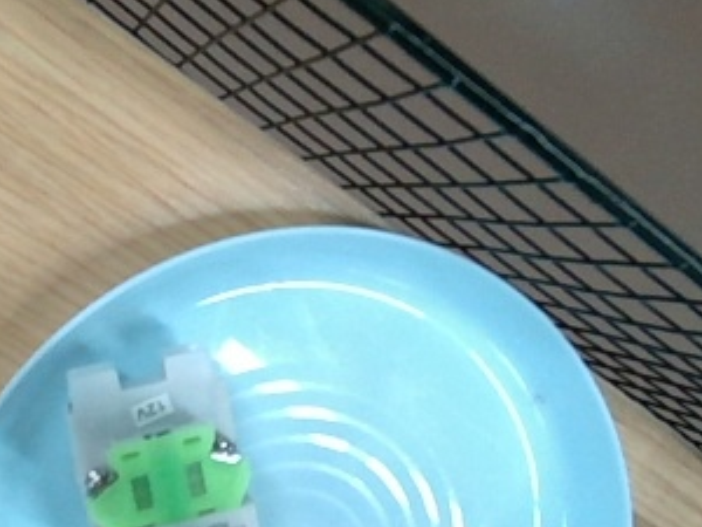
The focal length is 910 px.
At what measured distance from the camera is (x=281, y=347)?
230 mm

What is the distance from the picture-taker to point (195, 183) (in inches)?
8.77

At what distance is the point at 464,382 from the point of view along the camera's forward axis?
25.1 centimetres

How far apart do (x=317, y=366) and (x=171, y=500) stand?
5.7 centimetres

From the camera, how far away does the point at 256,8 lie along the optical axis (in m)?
0.16

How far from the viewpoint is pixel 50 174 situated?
20.8 centimetres

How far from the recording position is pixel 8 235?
20.5cm

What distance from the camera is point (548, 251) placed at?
0.20 metres

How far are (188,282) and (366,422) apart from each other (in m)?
0.07

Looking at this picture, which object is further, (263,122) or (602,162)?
(602,162)

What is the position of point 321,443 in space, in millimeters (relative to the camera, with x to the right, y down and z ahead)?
(-8, 48, 239)

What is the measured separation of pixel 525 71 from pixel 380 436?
0.800 feet

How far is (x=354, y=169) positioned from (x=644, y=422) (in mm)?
128

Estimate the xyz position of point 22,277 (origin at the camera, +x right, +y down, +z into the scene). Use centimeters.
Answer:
(-7.8, 0.3, 20.7)

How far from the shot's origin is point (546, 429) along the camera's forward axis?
25.9cm

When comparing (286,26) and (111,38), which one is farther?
(111,38)

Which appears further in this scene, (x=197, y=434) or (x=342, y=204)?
(x=342, y=204)
